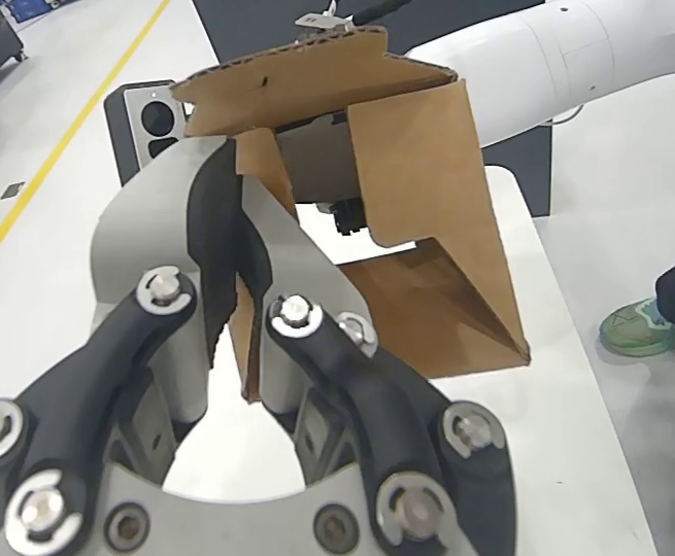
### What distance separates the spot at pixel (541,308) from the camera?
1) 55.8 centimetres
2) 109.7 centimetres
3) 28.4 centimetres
1

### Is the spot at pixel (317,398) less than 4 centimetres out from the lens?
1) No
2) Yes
1

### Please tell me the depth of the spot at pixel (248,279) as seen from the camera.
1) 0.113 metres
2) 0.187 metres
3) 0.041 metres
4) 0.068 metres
1

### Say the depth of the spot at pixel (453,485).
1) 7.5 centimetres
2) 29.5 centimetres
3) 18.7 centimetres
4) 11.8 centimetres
1

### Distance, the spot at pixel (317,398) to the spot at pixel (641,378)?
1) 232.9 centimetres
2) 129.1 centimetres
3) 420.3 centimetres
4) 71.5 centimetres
2

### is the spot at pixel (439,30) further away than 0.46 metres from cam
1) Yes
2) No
1

